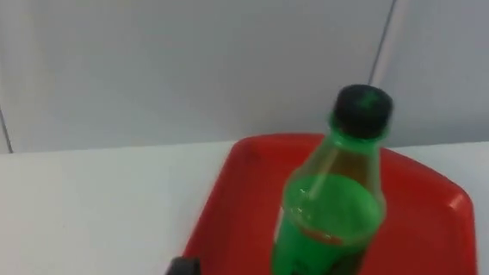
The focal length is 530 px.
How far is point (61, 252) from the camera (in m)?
0.484
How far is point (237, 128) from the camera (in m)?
0.598
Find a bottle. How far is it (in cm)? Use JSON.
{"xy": [332, 209], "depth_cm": 30.9}
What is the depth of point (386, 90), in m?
0.593
